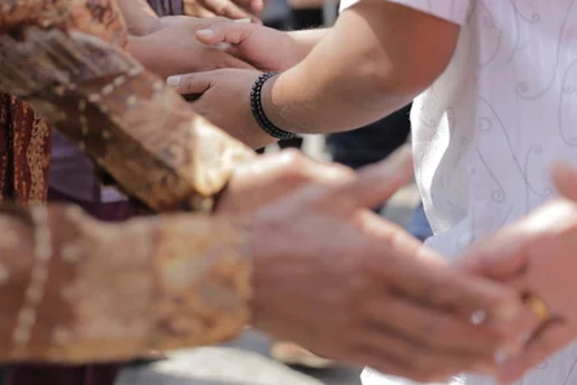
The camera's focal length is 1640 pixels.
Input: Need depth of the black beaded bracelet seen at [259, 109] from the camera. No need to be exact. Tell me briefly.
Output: The distance from the camera to the black beaded bracelet seen at [259, 109] is 6 ft.
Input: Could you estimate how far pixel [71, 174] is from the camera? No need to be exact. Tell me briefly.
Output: The camera sees pixel [71, 174] at a depth of 8 ft.
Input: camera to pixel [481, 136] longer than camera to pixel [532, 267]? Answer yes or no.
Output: yes
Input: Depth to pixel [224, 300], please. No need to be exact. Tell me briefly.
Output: Looking through the camera, pixel [224, 300] is about 4 ft away.
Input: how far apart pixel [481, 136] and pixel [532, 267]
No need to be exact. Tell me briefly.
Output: The distance of pixel [481, 136] from pixel [532, 267] is about 1 ft.
